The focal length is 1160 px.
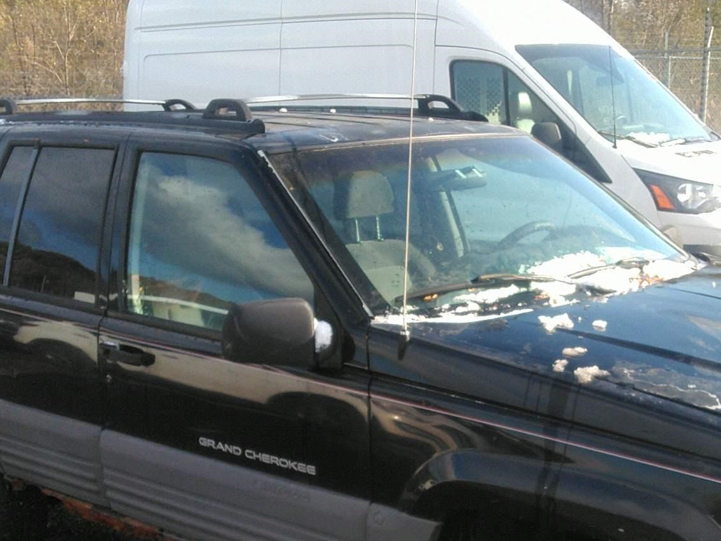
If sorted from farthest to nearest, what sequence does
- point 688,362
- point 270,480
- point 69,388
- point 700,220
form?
point 700,220 > point 69,388 > point 270,480 > point 688,362

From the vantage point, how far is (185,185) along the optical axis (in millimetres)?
4000

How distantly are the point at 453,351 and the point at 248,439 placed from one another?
32.5 inches

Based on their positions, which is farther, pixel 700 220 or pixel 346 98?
pixel 700 220

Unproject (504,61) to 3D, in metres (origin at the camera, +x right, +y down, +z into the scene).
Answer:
(1.16, -1.66, 9.51)

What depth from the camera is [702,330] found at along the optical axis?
3.26 meters

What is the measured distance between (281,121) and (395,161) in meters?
0.52

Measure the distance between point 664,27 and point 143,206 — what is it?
21.0 metres

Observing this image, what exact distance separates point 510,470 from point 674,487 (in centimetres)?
45

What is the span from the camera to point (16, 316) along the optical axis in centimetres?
444

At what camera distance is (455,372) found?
3.14 m

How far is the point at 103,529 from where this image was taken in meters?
5.59

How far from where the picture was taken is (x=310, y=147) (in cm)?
389

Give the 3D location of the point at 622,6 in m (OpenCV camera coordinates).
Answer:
(6.58, -6.56, 29.57)

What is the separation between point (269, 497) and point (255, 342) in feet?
1.92

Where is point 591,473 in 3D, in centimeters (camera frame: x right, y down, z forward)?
(57, 50, 281)

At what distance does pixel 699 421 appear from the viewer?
272cm

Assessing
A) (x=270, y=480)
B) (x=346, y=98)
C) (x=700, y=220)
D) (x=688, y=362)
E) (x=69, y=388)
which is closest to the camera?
(x=688, y=362)

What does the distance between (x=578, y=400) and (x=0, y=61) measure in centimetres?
2316

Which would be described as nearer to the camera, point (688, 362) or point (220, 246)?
point (688, 362)

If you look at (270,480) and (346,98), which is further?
(346,98)

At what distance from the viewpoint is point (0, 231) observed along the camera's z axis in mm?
4640

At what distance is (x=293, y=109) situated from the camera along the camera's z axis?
625cm
